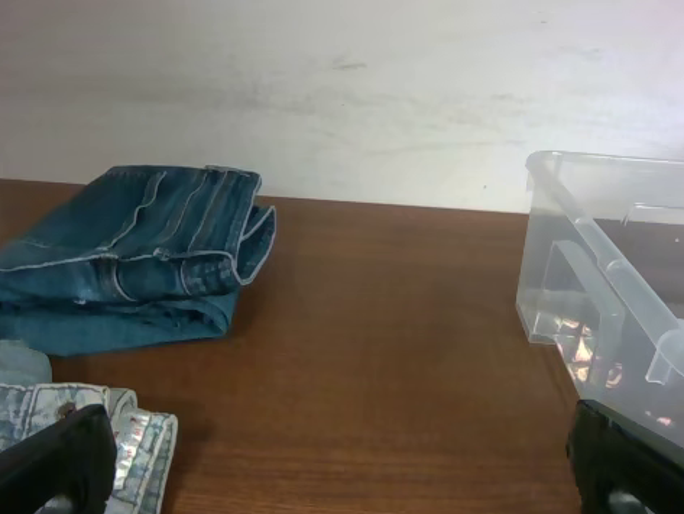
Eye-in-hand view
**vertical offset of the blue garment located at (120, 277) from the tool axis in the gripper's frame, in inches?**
Down: 3.6 inches

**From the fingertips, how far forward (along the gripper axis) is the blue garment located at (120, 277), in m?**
Roughly 0.235 metres

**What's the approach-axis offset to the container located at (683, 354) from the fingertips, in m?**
Roughly 0.073 metres

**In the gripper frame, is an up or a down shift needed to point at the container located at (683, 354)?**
Down

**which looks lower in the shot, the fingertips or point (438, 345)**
The fingertips

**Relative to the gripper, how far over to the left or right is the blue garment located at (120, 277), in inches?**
Left: 6.6 inches

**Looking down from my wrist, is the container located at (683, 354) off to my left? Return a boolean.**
False

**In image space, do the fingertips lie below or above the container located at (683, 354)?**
Below

